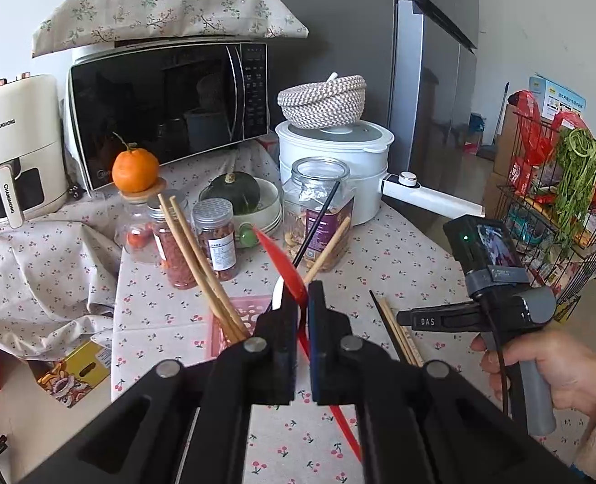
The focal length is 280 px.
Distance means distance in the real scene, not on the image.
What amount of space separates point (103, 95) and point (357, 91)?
46.4 centimetres

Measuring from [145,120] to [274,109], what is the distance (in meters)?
0.35

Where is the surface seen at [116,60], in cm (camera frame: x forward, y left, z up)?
(33.3, 32.3, 30.7)

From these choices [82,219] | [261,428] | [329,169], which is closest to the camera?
[261,428]

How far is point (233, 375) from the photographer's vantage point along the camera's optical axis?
2.64 inches

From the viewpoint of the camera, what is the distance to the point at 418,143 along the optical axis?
0.63 m

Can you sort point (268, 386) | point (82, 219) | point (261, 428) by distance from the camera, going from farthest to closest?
point (82, 219), point (261, 428), point (268, 386)

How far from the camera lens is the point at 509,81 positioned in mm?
1719

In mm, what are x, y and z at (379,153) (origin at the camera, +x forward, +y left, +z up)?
(461, -143, 154)

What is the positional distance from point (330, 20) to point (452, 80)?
44.1 cm

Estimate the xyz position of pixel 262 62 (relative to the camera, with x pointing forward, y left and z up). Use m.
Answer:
(0.554, 0.086, 0.417)

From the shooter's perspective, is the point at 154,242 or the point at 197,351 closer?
the point at 197,351

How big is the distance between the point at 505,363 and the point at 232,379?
20.9 centimetres

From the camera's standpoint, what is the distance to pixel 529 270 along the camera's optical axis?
47.3cm

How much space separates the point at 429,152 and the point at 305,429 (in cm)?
76.6

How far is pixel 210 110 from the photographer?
53.5cm

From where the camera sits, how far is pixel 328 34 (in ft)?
1.96

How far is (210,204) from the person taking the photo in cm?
39.2

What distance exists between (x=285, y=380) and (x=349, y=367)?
1.9 centimetres

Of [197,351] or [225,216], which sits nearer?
[197,351]

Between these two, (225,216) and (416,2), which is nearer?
(225,216)

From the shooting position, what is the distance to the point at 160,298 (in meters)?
0.39

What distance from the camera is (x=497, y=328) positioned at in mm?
162
